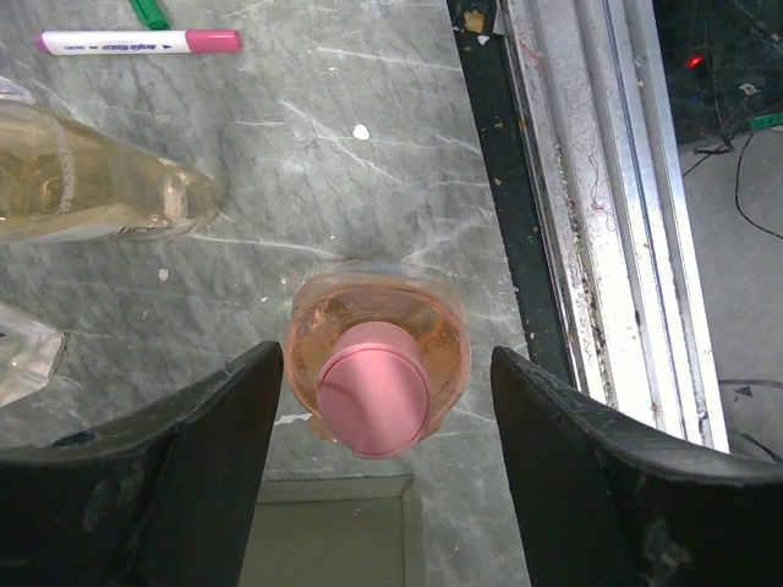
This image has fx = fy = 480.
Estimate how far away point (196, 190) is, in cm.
27.0
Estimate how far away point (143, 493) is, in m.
0.070
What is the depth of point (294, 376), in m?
0.156
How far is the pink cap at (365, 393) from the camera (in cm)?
11.9
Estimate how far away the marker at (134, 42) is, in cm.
29.2
